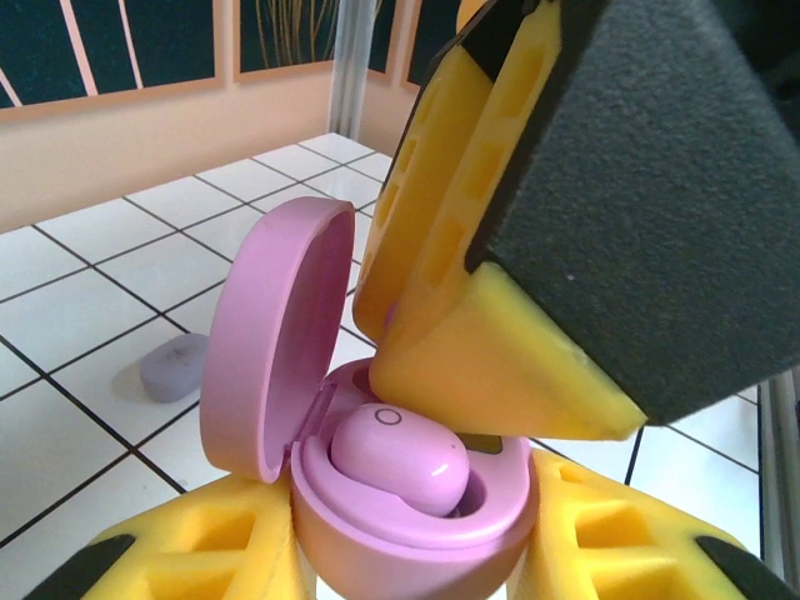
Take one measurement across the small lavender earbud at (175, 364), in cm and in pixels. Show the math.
Actual size ≈ 4.4 cm
Endpoints: (165, 343), (191, 393)
Size in the image = √((191 - 165)² + (393 - 343)²) = 56 px
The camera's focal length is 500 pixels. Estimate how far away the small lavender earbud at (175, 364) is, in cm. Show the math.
Distance = focal length × actual size / size in the image = 500 × 4.4 / 56 = 39.3 cm
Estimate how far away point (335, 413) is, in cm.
8.5
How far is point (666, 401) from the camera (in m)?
0.063
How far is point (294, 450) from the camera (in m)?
0.075
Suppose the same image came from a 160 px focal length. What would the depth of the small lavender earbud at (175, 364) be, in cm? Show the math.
Distance = focal length × actual size / size in the image = 160 × 4.4 / 56 = 12.6 cm
